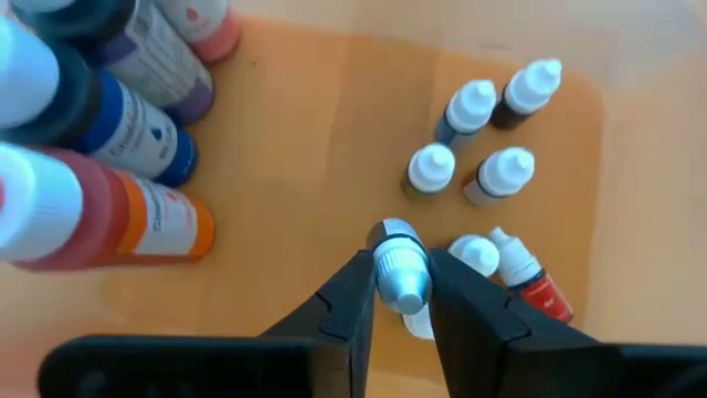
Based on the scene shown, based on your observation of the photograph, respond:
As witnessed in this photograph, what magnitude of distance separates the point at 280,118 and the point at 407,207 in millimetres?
76

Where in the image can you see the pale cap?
[394,257]

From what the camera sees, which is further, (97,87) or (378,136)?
(378,136)

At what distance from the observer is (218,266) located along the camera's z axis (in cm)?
16.6

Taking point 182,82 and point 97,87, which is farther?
point 182,82

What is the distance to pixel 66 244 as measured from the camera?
8.5 centimetres

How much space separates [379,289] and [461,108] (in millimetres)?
87

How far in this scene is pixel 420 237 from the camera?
17.0 cm

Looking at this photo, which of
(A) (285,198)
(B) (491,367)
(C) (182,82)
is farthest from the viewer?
(A) (285,198)

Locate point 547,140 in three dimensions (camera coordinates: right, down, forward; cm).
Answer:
(9.5, -3.1, 17.8)

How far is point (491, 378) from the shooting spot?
6.1cm

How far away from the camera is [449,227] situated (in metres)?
0.17

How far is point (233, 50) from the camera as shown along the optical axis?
18.2 cm

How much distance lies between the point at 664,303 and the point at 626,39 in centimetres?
13.5

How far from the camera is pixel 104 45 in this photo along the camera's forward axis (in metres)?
0.11

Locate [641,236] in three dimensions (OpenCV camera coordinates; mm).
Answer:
(138, 16, 171)

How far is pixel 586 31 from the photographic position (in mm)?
188

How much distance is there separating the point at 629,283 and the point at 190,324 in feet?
0.67
